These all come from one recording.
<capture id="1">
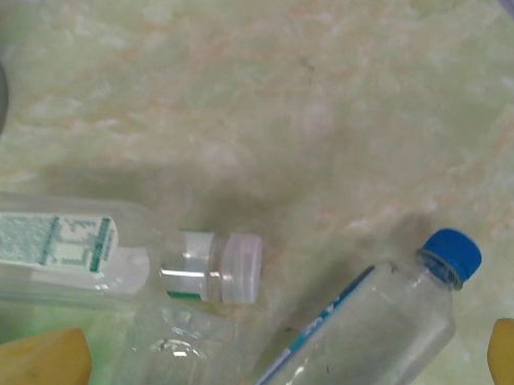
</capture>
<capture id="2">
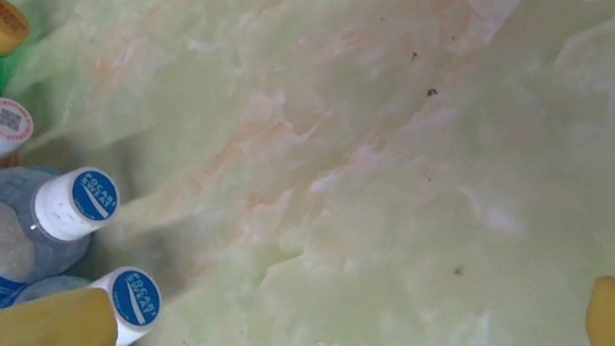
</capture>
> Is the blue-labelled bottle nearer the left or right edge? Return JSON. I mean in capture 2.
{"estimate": "left"}
